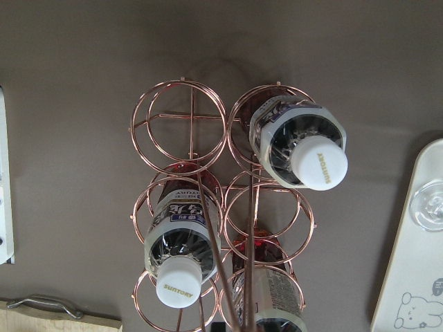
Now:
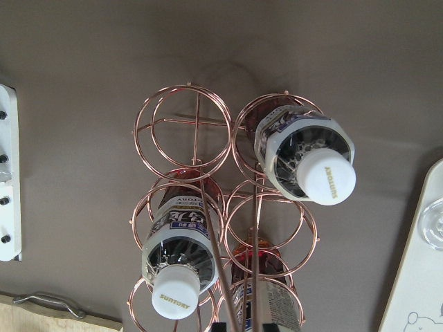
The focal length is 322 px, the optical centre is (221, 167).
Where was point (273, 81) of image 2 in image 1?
[267, 72]
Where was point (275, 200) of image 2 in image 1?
[272, 190]
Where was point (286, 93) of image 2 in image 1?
[278, 83]
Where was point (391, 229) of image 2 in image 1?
[384, 213]
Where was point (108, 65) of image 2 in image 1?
[99, 60]
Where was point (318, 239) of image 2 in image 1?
[314, 226]
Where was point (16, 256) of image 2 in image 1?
[9, 260]
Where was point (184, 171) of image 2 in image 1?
[182, 165]
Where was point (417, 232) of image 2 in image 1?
[409, 215]
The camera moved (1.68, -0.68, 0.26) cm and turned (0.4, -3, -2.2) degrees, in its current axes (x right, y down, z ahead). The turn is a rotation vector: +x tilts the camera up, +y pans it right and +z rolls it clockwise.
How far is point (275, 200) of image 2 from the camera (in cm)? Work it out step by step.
Same point in image 1: (272, 190)
Lens distortion: small
Corrected for the turn = (272, 190) rotated by (-0.4, 3, 2.2) degrees = (288, 195)
Parallax in x = 288 - 275 = 13 px
Pixels from centre = 288 - 221 = 67 px
Depth = (focal length × move right - pixels from centre × move ahead) / parallax = (322 × 1.68 - 67 × 0.26) / 13 = (540.96 - 17.42) / 13 = 523.54 / 13 = 40.3 cm
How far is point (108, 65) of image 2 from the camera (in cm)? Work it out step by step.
Same point in image 1: (99, 60)
Lens distortion: small
Corrected for the turn = (99, 60) rotated by (-0.4, 3, 2.2) degrees = (122, 60)
Parallax in x = 122 - 108 = 14 px
Pixels from centre = 122 - 221 = -99 px
Depth = (focal length × move right - pixels from centre × move ahead) / parallax = (322 × 1.68 - (-99) × 0.26) / 14 = (540.96 - (-25.74)) / 14 = 566.7 / 14 = 40.5 cm
